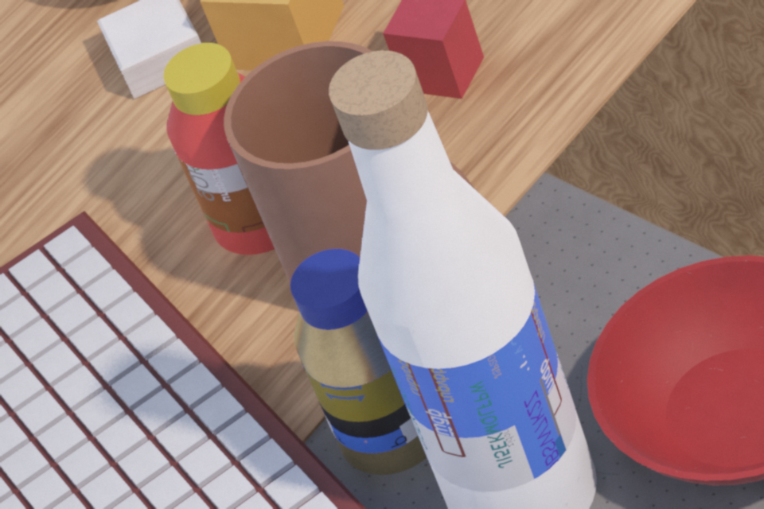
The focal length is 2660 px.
- Based on this photo, what's the distance between point (x=80, y=338) and the bottle seen at (x=351, y=367)? (Unit: millimetres) A rough figure will do. Tell me briefly.
- The direct distance between point (x=80, y=338) and the bottle seen at (x=351, y=367) works out to 167 mm.
- How far would I have to move to get from the block seen at (x=147, y=40) to the cube seen at (x=269, y=26) in a straight line? (Unit: millimetres) A rough figure will do. Tell me briefly.
- distance from the block seen at (x=147, y=40) to the cube seen at (x=269, y=26) is roughly 65 mm
- What distance is there between point (x=735, y=373) and point (x=519, y=258)? (Unit: millimetres) A rough figure will do. Tell me briefly.
- The estimated distance from point (x=519, y=258) to point (x=735, y=373) is 153 mm.
- How much extra distance from the camera does the cube seen at (x=269, y=26) have compared with point (x=735, y=373)? (Unit: millimetres) A rough figure will do. Tell me briefly.
- Behind point (x=735, y=373), at a greater camera distance, sits the cube seen at (x=269, y=26), by 169 mm.
- camera to the bottle seen at (x=351, y=367) distance pls
(Unit: millimetres) A rough figure will do. Tell me briefly.
- From the lens, the bottle seen at (x=351, y=367) is about 1025 mm away.
